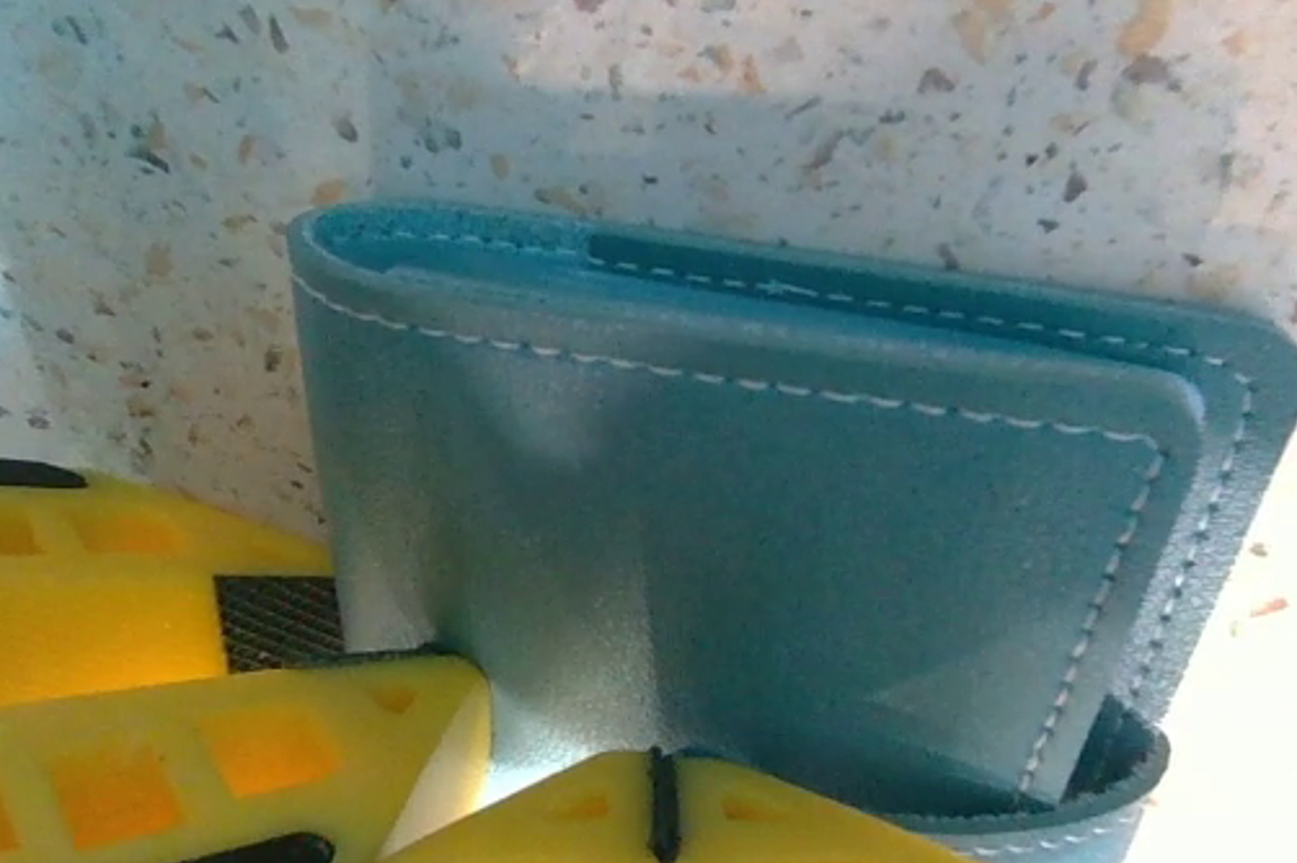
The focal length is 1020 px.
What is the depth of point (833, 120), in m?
0.079
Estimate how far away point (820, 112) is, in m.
0.079
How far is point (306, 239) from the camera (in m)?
0.081
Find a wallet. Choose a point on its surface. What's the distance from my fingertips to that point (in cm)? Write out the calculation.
Where the fingertips would meet: at (672, 807), depth ~ 9.3 cm
Wallet: at (869, 530), depth ~ 7.4 cm
Forward = object depth - fingertip depth = 7.4 - 9.3 = -1.9 cm
Right of the fingertips ~ 1.4 cm
Down from the fingertips ~ -2.7 cm
Distance = sqrt(forward**2 + right**2 + down**2) = sqrt((-1.9)**2 + 1.4**2 + (-2.7)**2) = 3.6 cm
